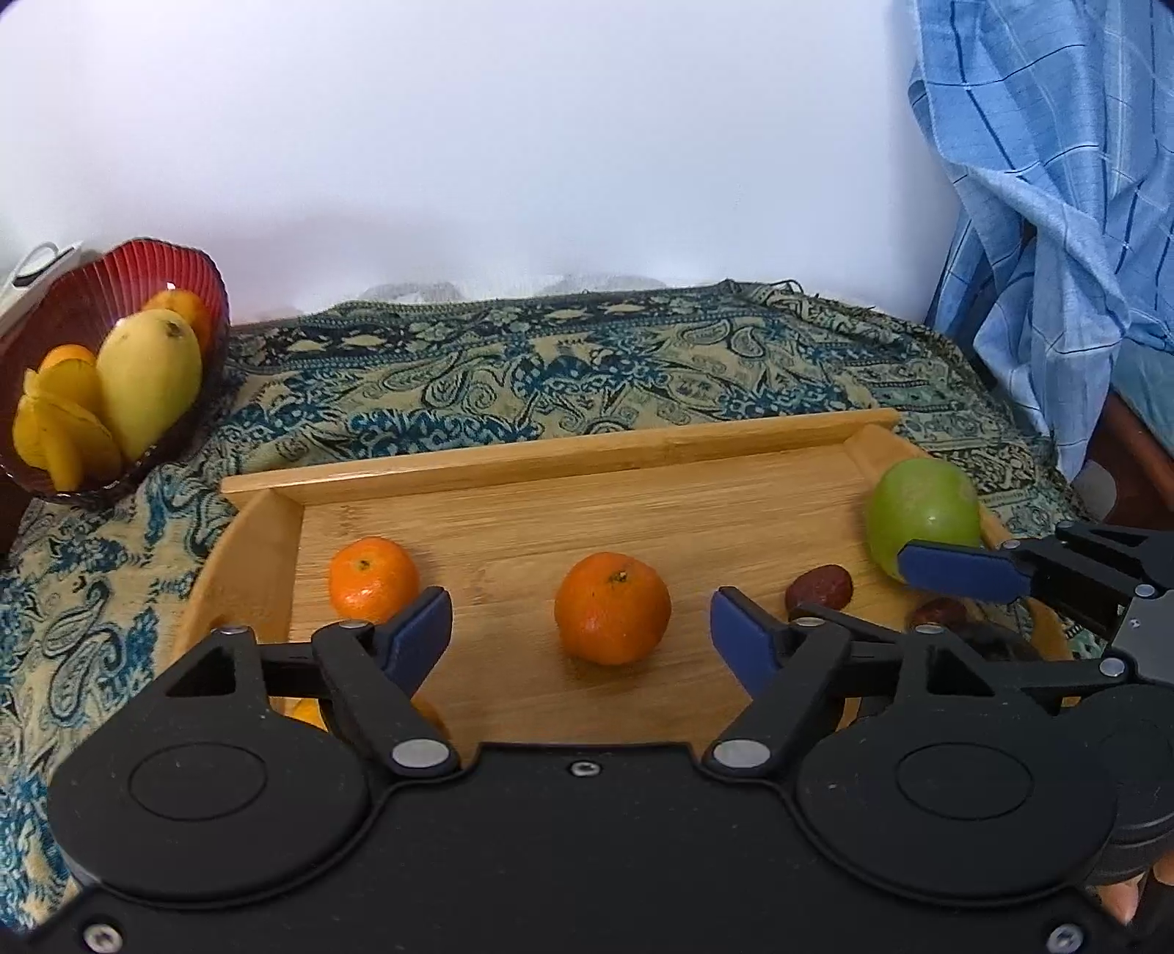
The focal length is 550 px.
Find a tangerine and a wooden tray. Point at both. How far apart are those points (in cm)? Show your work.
Tangerine: pixel (613, 608), depth ≈ 18.0 cm
Wooden tray: pixel (558, 455), depth ≈ 25.8 cm
Gap in the image plane ≈ 5.7 cm
Depth gap = 25.8 - 18.0 = 7.8 cm
Distance = √(gap in the image plane² + depth gap²) = √(5.7² + 7.8²) = 9.7 cm
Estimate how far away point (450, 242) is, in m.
0.474
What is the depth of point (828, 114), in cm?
43.8
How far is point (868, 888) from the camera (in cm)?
3.6
